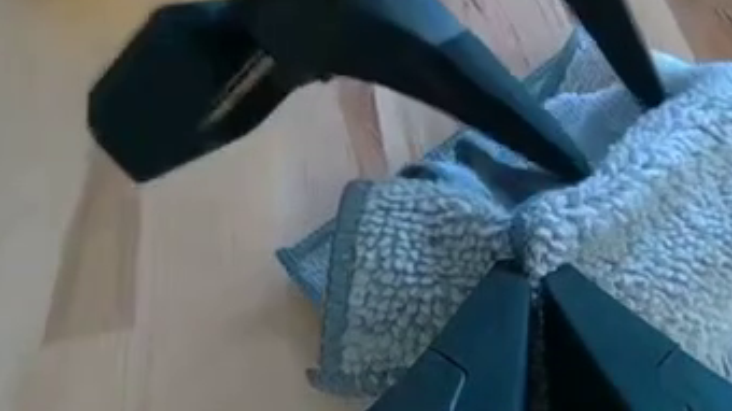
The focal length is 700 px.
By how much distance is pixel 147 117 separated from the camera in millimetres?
173

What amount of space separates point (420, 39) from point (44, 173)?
19.9cm

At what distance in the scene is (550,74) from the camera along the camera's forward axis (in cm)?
27.7

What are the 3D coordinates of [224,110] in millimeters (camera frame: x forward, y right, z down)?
(175, -33, -23)

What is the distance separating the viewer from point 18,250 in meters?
0.280

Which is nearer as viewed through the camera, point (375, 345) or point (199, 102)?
point (375, 345)

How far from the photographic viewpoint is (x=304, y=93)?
0.297 m

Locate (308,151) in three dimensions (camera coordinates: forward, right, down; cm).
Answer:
(28.1, -2.1, -2.1)

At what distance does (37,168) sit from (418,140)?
6.05 inches

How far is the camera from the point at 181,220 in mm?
274

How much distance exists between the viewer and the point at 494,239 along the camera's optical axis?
0.124 meters

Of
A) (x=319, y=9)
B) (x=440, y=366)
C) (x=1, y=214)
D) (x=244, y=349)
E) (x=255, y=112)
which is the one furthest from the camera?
(x=1, y=214)

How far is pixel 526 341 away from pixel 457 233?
50mm

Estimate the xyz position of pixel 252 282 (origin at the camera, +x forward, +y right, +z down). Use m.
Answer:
(0.255, -0.038, 0.027)

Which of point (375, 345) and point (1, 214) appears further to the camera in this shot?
point (1, 214)

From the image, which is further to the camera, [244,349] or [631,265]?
[244,349]

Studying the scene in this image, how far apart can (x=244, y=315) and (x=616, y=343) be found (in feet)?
0.621

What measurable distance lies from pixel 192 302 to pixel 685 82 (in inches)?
7.01

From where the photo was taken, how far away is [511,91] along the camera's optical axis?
16.5cm

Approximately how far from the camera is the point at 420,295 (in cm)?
12.8

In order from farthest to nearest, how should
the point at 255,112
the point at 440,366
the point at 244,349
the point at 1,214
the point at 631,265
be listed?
the point at 1,214, the point at 244,349, the point at 255,112, the point at 631,265, the point at 440,366

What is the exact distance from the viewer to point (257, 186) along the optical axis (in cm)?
27.7
